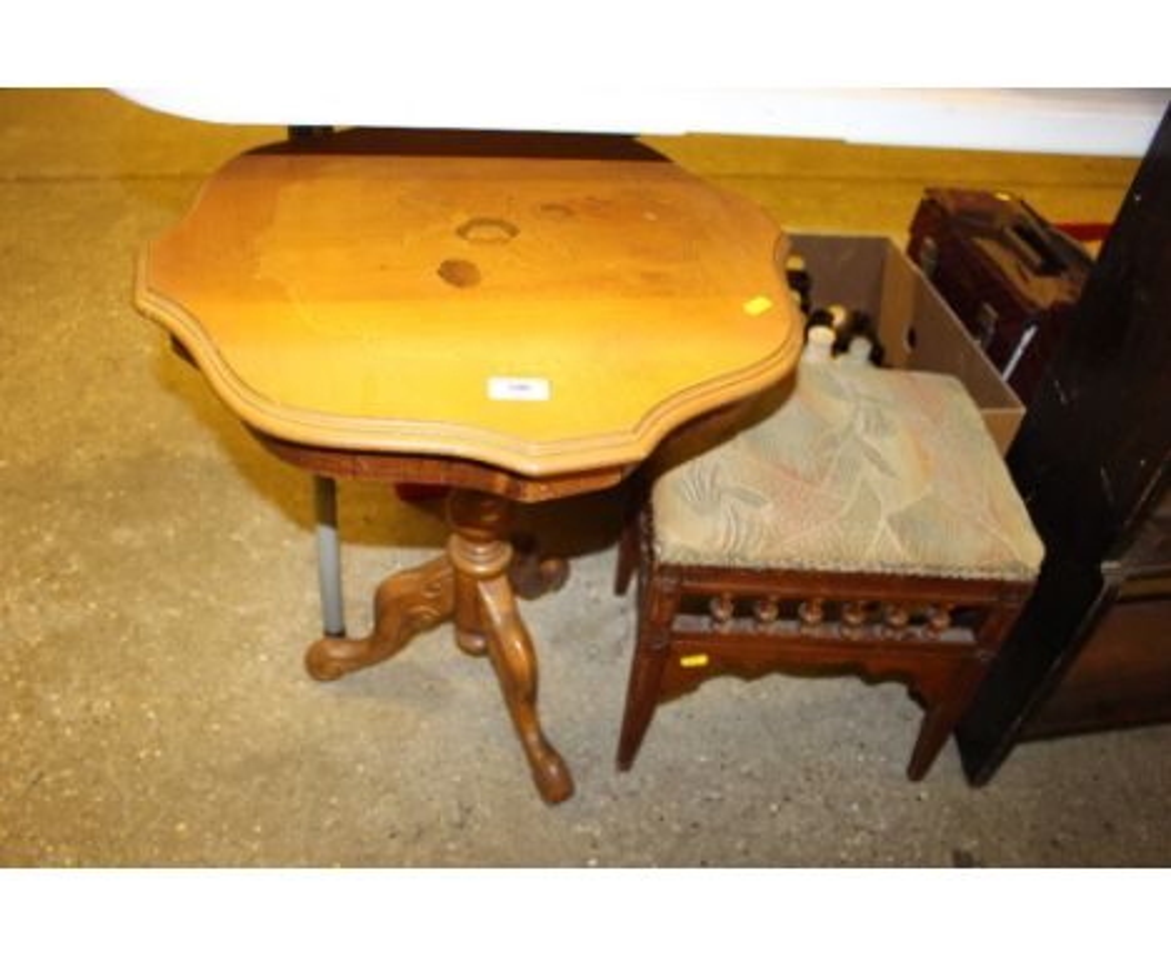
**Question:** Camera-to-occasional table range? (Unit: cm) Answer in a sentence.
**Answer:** It's 111 cm away.

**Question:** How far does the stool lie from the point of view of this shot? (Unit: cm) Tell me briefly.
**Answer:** Approximately 125 cm.

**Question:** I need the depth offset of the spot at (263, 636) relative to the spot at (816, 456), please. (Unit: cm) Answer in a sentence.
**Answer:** It's 30 cm deeper.

